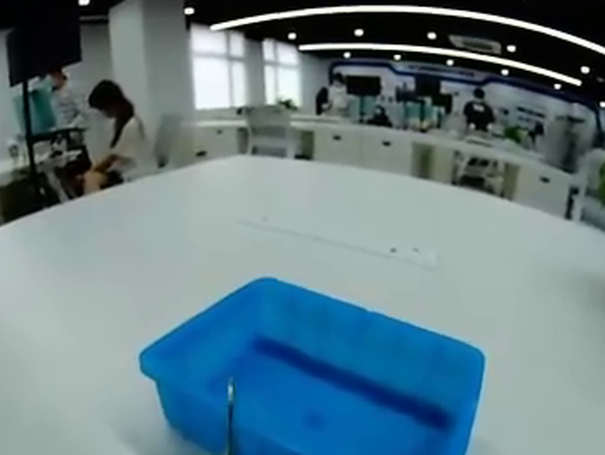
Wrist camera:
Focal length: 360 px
Query: How far away does the surface at (470, 117) sit from the point where this was shot (meters)?
Result: About 4.75 metres.
Query: Tell me the distance from the camera to the surface at (280, 30). Answer in meters.
Result: About 5.70 metres.
Query: Less than 9 metres between the lens and the surface at (256, 86)? True or false?
Result: True.
Query: Depth of the surface at (278, 419) from the viewer (meters)?
Result: About 0.20 metres.
Query: need distance the surface at (280, 30) to the surface at (256, 86)
Answer in meters.
Result: About 1.15 metres.
Query: How far does the camera sit from the surface at (180, 45) (meters)?
Result: About 3.97 metres.
